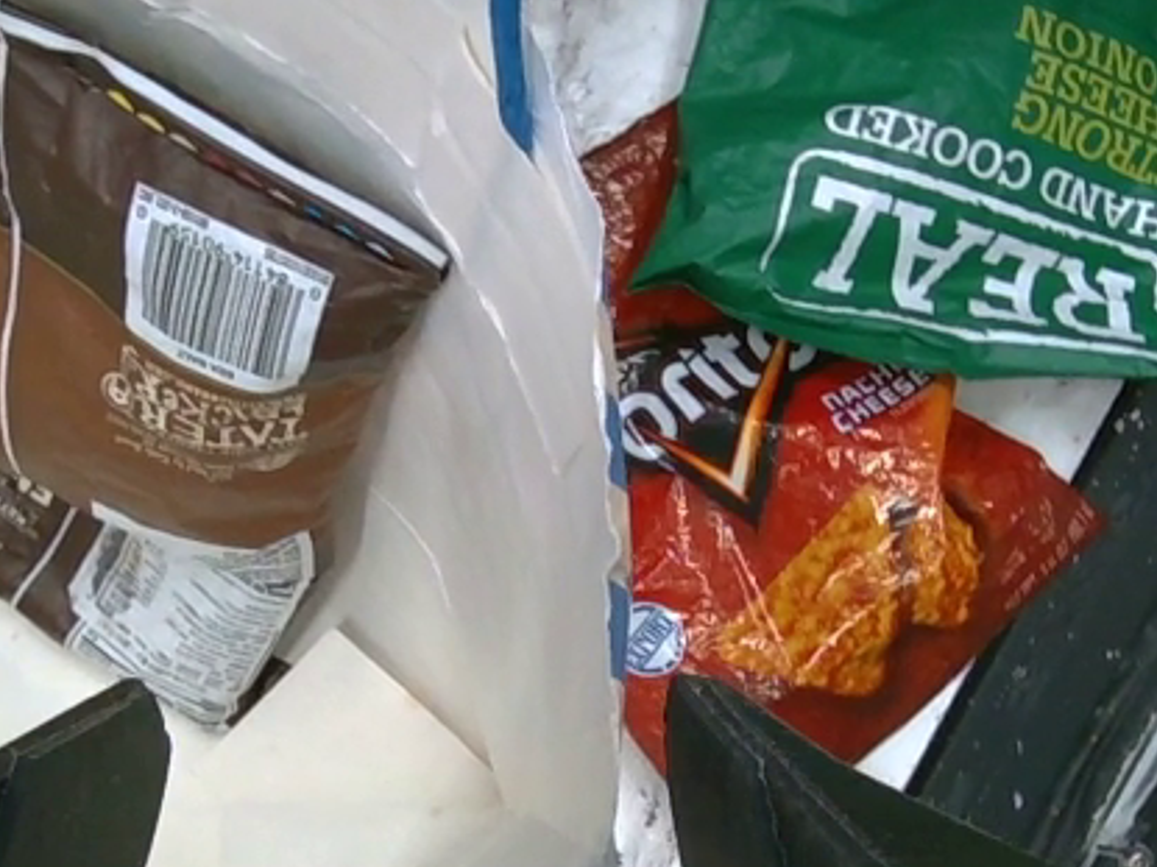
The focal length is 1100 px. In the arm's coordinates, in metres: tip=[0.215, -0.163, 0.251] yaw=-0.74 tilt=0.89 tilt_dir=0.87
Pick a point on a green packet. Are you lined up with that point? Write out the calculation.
Green packet: at (977, 104)
Going straight down, the gripper lands at: (478, 629)
Gap right in the image ≈ 0.158 m
Gap up in the image ≈ 0.163 m
Image right, in the arm's axes = (cos(yaw), sin(yaw)) = (cos(-0.74), sin(-0.74)) = (0.738, -0.674)
Image up, in the arm's axes = (-sin(yaw), cos(yaw)) = (0.674, 0.738)
Move = gap right * image right + gap up * image up = 0.158 * (0.738, -0.674) + 0.163 * (0.674, 0.738) = (0.226, 0.014) m
Goal = tip + move = (0.215, -0.163) + (0.226, 0.014) = (0.441, -0.149) m
Distance to move = sqrt(0.226^2 + 0.014^2) = 0.226 m
Lined up (within 0.02 m)? 0.226 >= 0.02, so no
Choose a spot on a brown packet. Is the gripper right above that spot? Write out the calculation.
Brown packet: at (79, 285)
Going straight down, the gripper lands at: (478, 629)
Gap right in the image ≈ -0.074 m
Gap up in the image ≈ 0.077 m
Image right, in the arm's axes = (cos(yaw), sin(yaw)) = (cos(-0.74), sin(-0.74)) = (0.738, -0.674)
Image up, in the arm's axes = (-sin(yaw), cos(yaw)) = (0.674, 0.738)
Move = gap right * image right + gap up * image up = -0.074 * (0.738, -0.674) + 0.077 * (0.674, 0.738) = (-0.003, 0.107) m
Goal = tip + move = (0.215, -0.163) + (-0.003, 0.107) = (0.212, -0.056) m
Distance to move = sqrt((-0.003)^2 + 0.107^2) = 0.107 m
Lined up (within 0.02 m)? 0.107 >= 0.02, so no
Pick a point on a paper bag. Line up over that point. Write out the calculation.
Paper bag: at (414, 795)
Going straight down, the gripper lands at: (478, 629)
Gap right in the image ≈ -0.024 m
Gap up in the image ≈ -0.058 m
Image right, in the arm's axes = (cos(yaw), sin(yaw)) = (cos(-0.74), sin(-0.74)) = (0.738, -0.674)
Image up, in the arm's axes = (-sin(yaw), cos(yaw)) = (0.674, 0.738)
Move = gap right * image right + gap up * image up = -0.024 * (0.738, -0.674) + (-0.058) * (0.674, 0.738) = (-0.057, -0.027) m
Goal = tip + move = (0.215, -0.163) + (-0.057, -0.027) = (0.158, -0.190) m
Distance to move = sqrt((-0.057)^2 + (-0.027)^2) = 0.063 m
Lined up before the move (within 0.02 m)? 0.063 >= 0.02, so no
